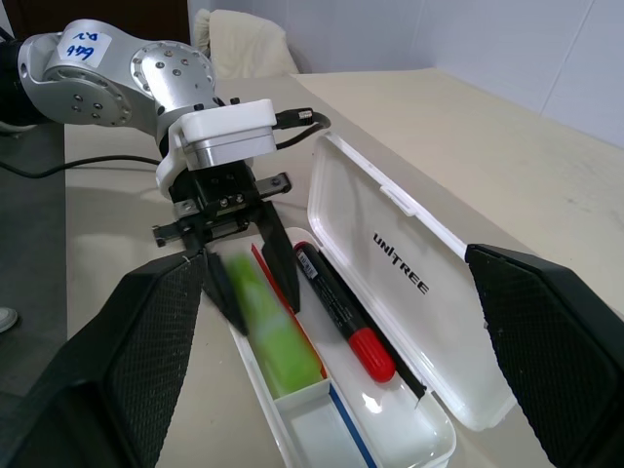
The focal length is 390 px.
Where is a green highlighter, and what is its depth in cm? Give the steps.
Pixel: (274, 332)
Opposite edges: (247, 330), (289, 312)
Size in pixels = sqrt((289 - 247)^2 + (330 - 312)^2) = 46 px
Physical size: about 3.1 cm
Depth = focal length * physical size / size in pixels = 390 * 3.1 / 46 = 26.3 cm
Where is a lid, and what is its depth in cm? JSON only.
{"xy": [409, 293], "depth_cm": 23.7}
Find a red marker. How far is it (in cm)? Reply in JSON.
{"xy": [341, 312], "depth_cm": 25.9}
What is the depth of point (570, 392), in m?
0.064
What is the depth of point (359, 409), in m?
0.222
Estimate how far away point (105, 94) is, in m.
0.243
